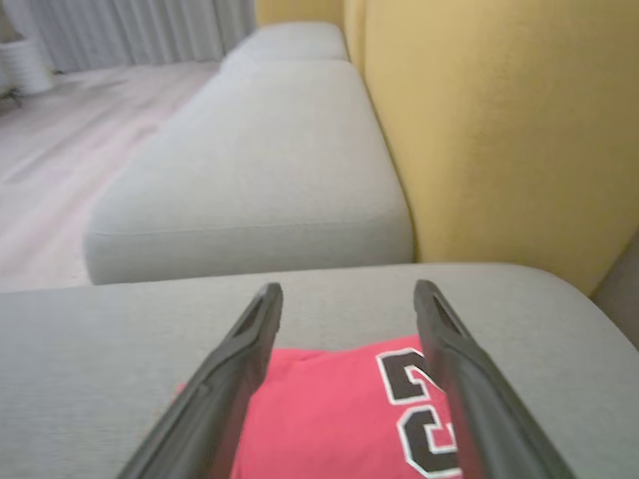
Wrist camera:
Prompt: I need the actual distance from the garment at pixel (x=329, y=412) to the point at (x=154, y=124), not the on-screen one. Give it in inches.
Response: The 3D distance between the garment at pixel (x=329, y=412) and the point at (x=154, y=124) comes to 86.6in.

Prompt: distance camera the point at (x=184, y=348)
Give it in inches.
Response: The photo places the point at (x=184, y=348) at a depth of 11.9in.

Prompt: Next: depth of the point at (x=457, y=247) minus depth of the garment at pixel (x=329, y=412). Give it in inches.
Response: Along the depth axis, the point at (x=457, y=247) lies beyond the garment at pixel (x=329, y=412) by 10.5in.

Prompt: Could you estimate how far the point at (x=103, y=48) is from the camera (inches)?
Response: Relative to the camera, the point at (x=103, y=48) sits at a depth of 133.0in.

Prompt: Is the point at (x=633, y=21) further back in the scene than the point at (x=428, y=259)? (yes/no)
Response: no

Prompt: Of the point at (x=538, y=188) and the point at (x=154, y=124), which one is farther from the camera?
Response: Of the point at (x=154, y=124) and the point at (x=538, y=188), the more distant from the viewpoint is the point at (x=154, y=124).

